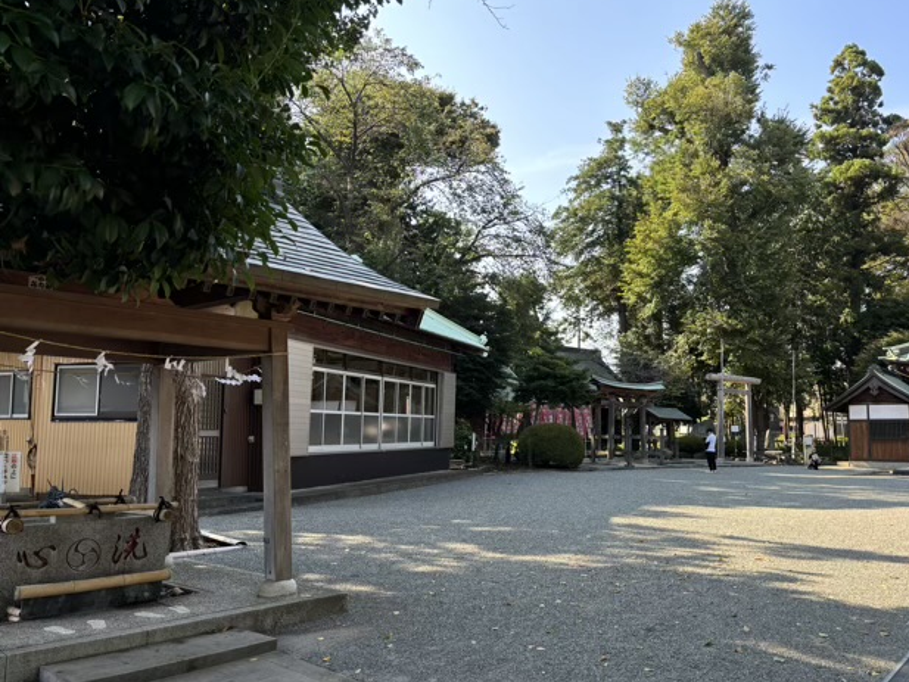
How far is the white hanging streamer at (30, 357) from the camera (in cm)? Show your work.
Edges: (34, 340), (28, 372)
Physical size ≈ 24.6 cm
Size in pixels = sqrt((34 - 28)^2 + (372 - 340)^2) = 33 px
Focal length ≈ 710 px
Depth = focal length * physical size / size in pixels = 710 * 24.6 / 33 = 529.3 cm
